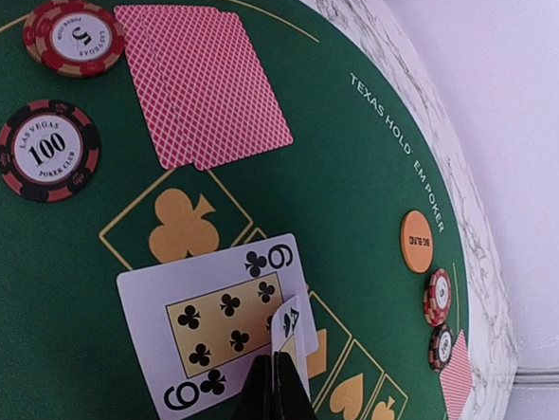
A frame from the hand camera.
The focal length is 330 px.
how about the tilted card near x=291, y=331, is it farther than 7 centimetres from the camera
yes
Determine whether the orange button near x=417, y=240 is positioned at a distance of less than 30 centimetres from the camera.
yes
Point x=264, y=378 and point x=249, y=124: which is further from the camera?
Point x=249, y=124 is further.
